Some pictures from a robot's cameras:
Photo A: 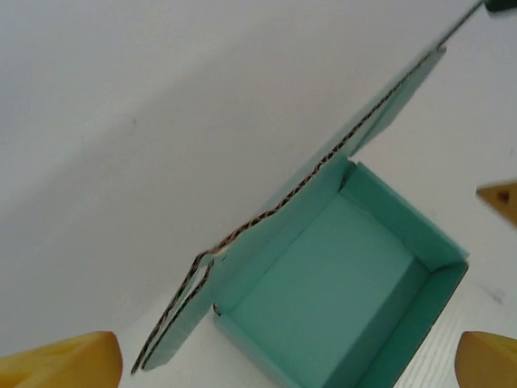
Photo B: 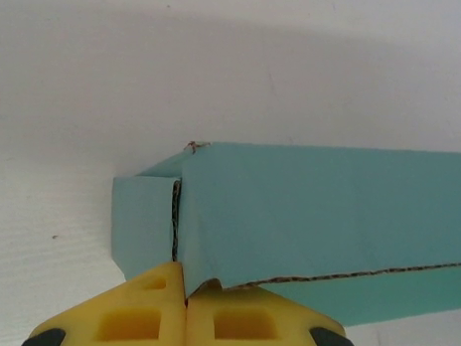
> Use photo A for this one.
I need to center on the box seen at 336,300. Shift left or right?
Right
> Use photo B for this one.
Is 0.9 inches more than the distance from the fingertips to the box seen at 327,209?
No
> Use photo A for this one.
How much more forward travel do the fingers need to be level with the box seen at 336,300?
5.4 inches
